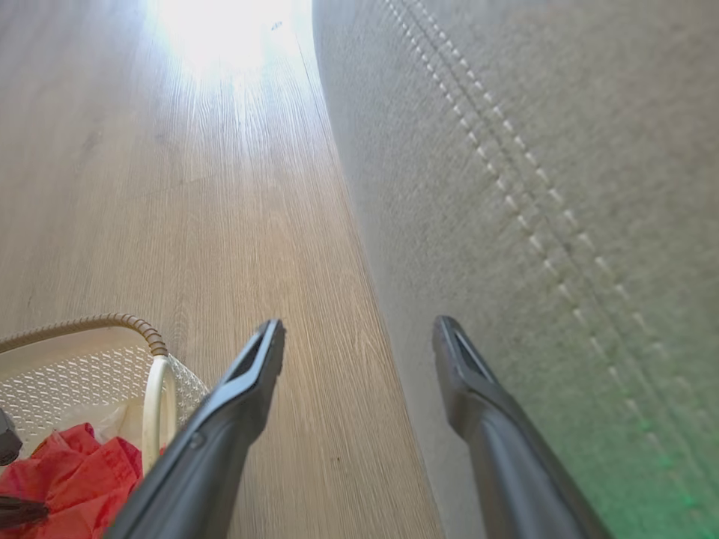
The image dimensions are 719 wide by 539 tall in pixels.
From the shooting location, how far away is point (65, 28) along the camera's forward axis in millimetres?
1123

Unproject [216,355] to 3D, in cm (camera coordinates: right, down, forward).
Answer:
(-17.9, 10.8, 46.1)

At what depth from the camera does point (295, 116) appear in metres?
0.695

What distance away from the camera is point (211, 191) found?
62.2cm

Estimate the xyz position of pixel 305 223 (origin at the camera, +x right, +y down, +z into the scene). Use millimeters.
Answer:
(-80, -68, 555)

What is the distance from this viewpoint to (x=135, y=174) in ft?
2.225

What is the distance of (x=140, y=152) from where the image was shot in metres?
0.711

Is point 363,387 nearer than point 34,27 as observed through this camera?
Yes

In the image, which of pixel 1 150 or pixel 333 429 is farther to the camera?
pixel 1 150

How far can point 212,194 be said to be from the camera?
0.618 meters

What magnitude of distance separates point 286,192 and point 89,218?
358mm

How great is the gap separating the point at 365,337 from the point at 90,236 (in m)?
0.505

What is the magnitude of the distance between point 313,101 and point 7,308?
61.9 cm

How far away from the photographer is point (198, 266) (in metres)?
0.542

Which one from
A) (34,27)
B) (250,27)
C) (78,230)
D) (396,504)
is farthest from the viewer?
(34,27)

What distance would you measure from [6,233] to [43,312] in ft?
0.806

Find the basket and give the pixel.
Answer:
(93, 367)

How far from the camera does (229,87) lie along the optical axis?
781 millimetres
